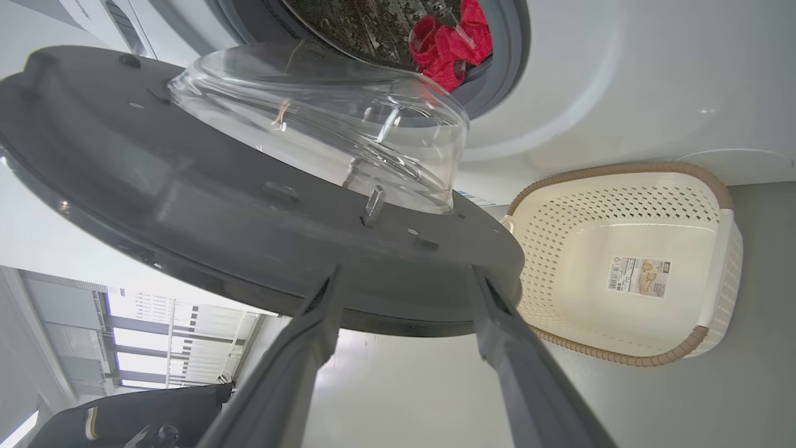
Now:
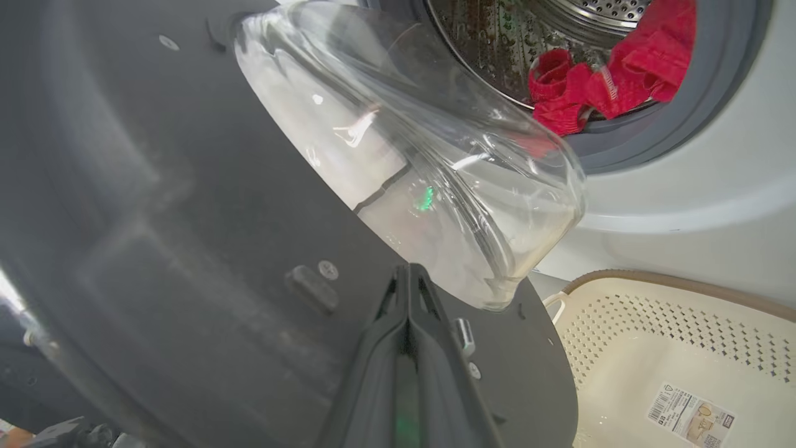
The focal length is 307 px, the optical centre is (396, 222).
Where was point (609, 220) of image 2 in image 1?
[514, 144]
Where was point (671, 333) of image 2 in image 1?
[606, 214]
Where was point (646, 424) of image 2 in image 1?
[608, 294]
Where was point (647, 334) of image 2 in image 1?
[590, 223]
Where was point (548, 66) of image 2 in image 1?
[422, 35]
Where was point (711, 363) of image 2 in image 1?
[644, 226]
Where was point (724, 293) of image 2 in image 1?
[618, 168]
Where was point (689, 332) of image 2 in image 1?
[617, 208]
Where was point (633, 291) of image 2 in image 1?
[561, 192]
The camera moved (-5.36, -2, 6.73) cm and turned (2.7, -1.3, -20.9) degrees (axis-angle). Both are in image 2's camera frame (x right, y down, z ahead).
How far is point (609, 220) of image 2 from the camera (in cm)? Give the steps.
Same point in image 1: (514, 144)
Lens distortion: small
Without the rotation = (514, 144) rotated by (-2.7, 1.3, 20.9) degrees = (539, 207)
Disparity in x = 539 − 609 = -70 px
Pixels from centre = 539 − 396 = 143 px
Depth = (focal length × move right − pixels from centre × move ahead) / disparity = (307 × (-5.36) − 143 × 6.73) / (-70) = (-1645.52 − 962.39) / (-70) = -2607.91 / (-70) = 37.3 cm
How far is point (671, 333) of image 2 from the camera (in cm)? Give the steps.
Same point in image 1: (606, 214)
Lens distortion: too large to triangulate
Estimated depth ≈ 42.1 cm
